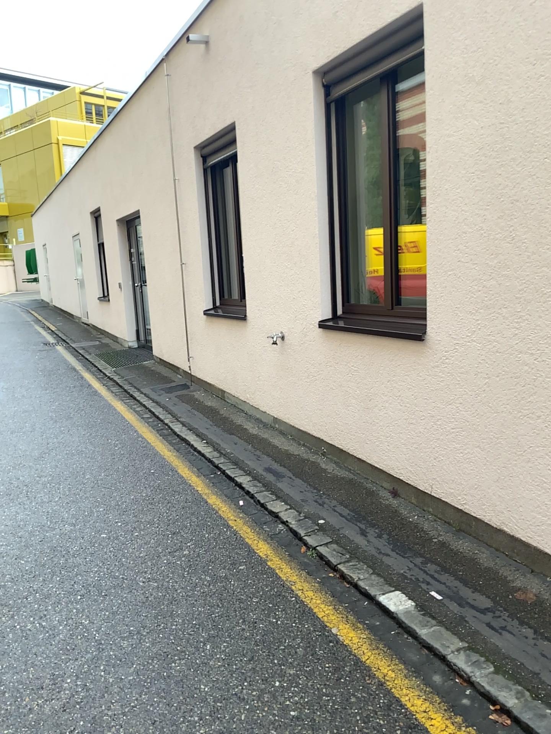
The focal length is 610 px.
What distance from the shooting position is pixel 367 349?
3.96 meters

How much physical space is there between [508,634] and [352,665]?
0.64m

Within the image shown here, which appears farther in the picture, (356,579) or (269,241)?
(269,241)

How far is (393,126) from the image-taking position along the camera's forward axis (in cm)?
369

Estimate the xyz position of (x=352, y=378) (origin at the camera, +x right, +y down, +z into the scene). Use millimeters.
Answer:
(534, 133, 4133)

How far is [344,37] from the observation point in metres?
3.81

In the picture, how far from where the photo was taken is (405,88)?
11.6ft

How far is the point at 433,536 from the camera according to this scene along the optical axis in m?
3.26

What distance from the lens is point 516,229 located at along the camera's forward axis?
2.71 meters

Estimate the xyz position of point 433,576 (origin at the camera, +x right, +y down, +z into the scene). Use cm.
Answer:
(75, 103, 289)

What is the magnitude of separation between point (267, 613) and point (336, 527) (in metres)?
0.89

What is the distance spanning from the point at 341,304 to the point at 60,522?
233 cm

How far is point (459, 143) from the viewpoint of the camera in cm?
299

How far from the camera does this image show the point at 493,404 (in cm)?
299

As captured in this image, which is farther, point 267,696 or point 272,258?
point 272,258

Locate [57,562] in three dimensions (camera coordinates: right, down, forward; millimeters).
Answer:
(-1124, 1053, 3160)

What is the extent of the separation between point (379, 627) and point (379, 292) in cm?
217

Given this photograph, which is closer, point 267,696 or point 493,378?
point 267,696

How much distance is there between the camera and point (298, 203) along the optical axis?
453 centimetres

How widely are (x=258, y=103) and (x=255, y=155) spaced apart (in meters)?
0.39

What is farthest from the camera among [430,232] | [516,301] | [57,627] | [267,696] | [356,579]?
[430,232]

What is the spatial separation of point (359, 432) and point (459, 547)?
118cm

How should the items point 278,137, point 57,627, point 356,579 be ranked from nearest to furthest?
1. point 57,627
2. point 356,579
3. point 278,137
